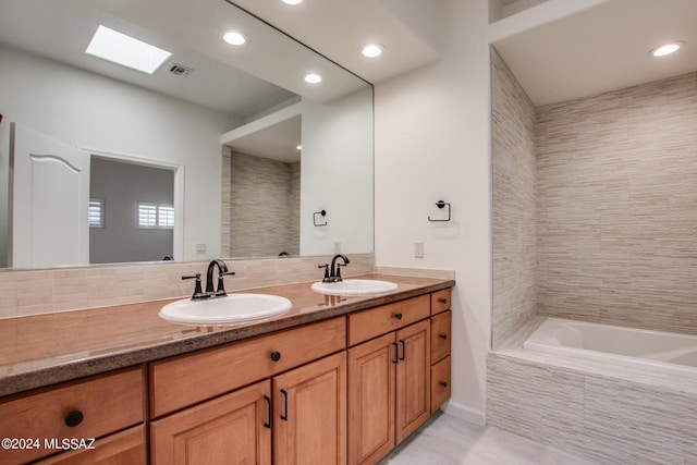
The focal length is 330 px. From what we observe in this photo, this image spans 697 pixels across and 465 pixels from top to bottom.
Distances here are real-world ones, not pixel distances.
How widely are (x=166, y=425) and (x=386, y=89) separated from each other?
2423 mm

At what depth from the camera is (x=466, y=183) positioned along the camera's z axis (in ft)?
6.91

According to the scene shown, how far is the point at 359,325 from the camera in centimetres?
145

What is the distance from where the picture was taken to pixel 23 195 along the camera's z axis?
1.10 metres

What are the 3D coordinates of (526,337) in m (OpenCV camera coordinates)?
(1.24, 0.73, 2.32)

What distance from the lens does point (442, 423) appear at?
205cm

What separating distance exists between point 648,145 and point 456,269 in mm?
1843

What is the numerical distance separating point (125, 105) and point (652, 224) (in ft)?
11.2

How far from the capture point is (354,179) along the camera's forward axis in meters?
2.52

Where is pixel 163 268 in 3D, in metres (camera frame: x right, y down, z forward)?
(-0.79, 0.15, 1.43)

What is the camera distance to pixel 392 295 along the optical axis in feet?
5.27

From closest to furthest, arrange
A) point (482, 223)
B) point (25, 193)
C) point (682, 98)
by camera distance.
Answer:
point (25, 193)
point (482, 223)
point (682, 98)

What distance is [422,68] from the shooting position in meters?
2.33

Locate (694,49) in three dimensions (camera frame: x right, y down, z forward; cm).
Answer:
(216, -114, 207)

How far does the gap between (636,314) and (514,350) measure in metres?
1.28

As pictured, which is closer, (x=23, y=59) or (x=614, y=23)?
(x=23, y=59)

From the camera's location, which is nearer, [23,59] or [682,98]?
[23,59]

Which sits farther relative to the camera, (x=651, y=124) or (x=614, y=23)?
(x=651, y=124)

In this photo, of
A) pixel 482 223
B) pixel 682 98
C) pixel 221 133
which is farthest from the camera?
pixel 682 98

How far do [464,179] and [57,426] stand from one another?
2094 millimetres

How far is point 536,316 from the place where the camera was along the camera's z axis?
294 cm

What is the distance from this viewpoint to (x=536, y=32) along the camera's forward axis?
1.91 meters

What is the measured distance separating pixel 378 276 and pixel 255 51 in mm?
1628
